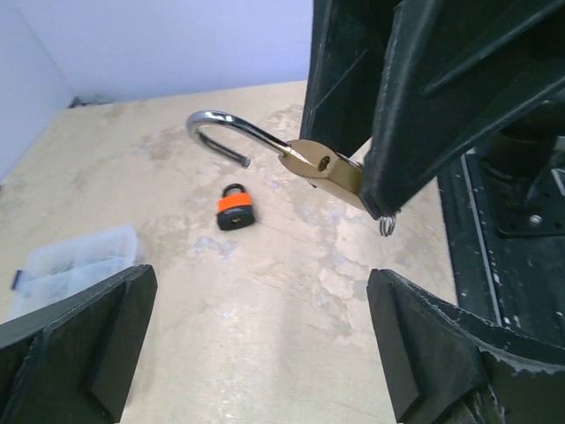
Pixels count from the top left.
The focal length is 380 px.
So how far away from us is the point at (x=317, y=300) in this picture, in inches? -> 15.2 in
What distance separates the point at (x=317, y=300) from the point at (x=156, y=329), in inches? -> 6.8 in
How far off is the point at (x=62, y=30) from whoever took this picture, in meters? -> 0.711 m
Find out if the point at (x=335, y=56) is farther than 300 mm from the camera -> no
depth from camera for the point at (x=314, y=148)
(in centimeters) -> 12.7 cm
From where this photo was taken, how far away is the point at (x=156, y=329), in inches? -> 15.8 in
